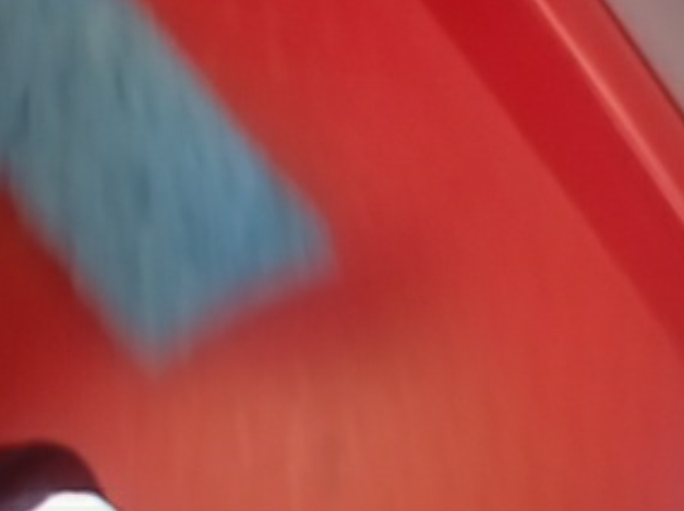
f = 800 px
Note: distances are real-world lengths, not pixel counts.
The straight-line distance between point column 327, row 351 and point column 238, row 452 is 0.021 metres.
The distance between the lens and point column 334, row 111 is 0.131 metres.
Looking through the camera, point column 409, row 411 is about 0.138 metres away.
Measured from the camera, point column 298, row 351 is 0.132 metres away.
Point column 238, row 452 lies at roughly 0.131 metres from the camera.
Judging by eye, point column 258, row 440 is 0.132 metres from the camera.
